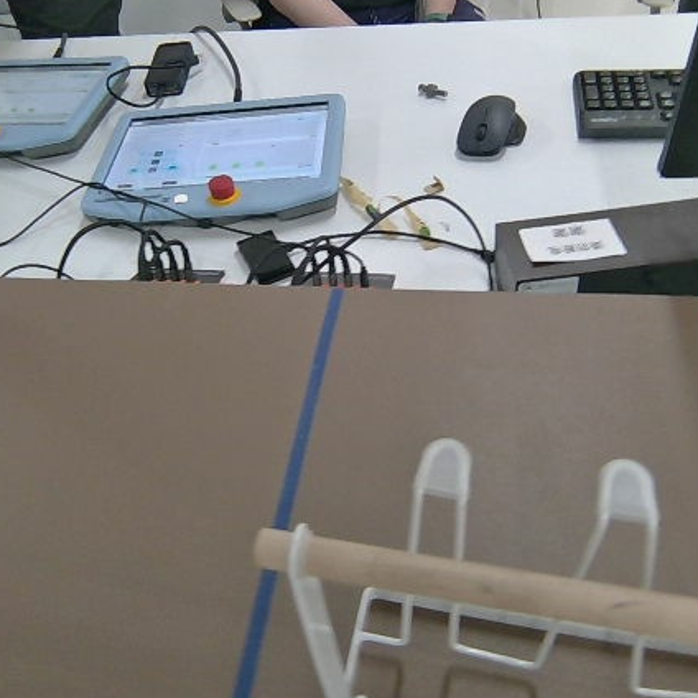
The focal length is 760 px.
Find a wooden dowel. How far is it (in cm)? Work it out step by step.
Location: (688, 619)
Opposite edges: (576, 622), (582, 581)
Size in pixels = sqrt((582 - 576)**2 + (622 - 581)**2) = 41 px
Physical size ~ 1.2 cm
Distance = focal length * physical size / size in pixels = 760 * 1.2 / 41 = 22.2 cm
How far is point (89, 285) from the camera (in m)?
0.64
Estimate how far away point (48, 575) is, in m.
0.46
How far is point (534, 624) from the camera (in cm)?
39.6
